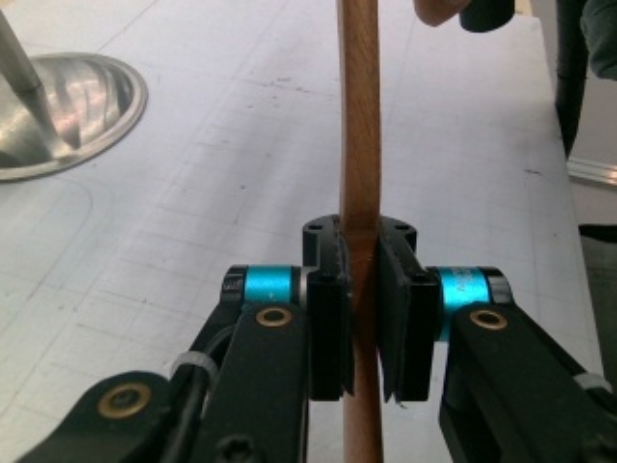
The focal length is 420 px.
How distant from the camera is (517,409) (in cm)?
5.2

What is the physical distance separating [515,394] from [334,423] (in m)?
0.135

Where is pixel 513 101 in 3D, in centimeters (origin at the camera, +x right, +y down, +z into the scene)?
(16.0, -10.2, 32.2)

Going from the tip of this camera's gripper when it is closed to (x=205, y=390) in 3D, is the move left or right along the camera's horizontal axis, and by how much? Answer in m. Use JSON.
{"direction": "left", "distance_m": 0.027}

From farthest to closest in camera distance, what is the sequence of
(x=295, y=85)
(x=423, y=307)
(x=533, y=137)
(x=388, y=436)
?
(x=295, y=85)
(x=533, y=137)
(x=388, y=436)
(x=423, y=307)

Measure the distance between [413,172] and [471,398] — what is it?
215mm

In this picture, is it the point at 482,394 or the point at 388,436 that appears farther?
the point at 388,436

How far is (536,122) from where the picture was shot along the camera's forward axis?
12.06 inches

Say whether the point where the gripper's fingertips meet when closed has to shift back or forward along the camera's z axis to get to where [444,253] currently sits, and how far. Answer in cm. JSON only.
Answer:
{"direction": "forward", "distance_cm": 11.7}

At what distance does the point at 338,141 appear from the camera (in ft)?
0.938

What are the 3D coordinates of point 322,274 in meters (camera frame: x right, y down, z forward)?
(0.003, 0.008, 0.080)

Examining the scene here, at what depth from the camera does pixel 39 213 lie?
0.793ft

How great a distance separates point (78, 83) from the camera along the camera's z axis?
1.011ft

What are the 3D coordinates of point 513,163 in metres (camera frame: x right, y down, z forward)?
(0.138, -0.046, 0.278)

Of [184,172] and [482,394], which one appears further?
[184,172]

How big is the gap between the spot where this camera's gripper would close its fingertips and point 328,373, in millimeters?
39

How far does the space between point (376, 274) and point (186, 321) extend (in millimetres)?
137

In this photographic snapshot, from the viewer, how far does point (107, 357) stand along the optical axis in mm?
190

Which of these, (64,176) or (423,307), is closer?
(423,307)

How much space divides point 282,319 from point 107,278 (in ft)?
0.575

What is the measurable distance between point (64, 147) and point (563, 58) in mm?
340

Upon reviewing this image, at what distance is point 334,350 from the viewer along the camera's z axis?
8.0 cm

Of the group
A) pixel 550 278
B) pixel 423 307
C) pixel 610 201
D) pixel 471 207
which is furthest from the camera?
pixel 610 201

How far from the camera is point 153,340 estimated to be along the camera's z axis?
0.640 feet

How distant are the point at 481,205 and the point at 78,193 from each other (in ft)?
0.800

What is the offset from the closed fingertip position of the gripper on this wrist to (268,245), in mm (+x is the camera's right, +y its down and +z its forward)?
(-33, 2, 118)

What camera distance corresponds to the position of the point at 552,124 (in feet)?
1.002
